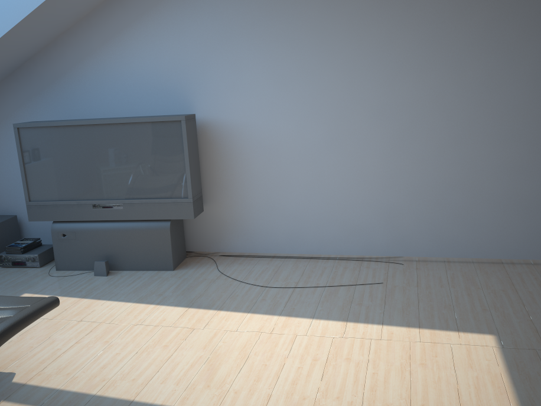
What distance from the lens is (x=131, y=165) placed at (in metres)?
4.89

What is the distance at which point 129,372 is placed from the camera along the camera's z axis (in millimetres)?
3227

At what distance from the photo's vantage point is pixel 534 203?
4501 mm

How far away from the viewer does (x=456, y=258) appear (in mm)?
4775

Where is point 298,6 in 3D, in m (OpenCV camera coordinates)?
(0.25, -1.73, 4.63)

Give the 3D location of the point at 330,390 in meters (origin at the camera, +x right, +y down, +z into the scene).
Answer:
(0.33, 1.04, 2.89)

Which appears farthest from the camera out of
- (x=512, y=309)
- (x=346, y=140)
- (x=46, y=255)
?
(x=46, y=255)

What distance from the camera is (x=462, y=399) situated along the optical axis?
2.74 meters

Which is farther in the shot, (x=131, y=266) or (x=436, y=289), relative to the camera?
(x=131, y=266)

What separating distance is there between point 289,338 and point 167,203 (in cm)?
198

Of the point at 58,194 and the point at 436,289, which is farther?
the point at 58,194

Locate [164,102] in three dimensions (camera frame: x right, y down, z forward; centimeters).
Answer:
(-104, -98, 515)

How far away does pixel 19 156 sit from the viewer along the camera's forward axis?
504cm

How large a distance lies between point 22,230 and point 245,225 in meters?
2.62

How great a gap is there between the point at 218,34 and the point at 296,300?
2.53 m

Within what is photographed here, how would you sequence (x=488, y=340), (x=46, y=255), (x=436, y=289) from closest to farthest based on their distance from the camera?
1. (x=488, y=340)
2. (x=436, y=289)
3. (x=46, y=255)

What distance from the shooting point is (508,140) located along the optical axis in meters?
4.44

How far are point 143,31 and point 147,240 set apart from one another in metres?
2.00

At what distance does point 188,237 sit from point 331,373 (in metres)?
2.72

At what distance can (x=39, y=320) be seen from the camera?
4.07 metres

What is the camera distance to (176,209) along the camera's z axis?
4.90 metres

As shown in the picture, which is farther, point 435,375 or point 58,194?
point 58,194

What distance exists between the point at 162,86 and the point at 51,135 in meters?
1.13
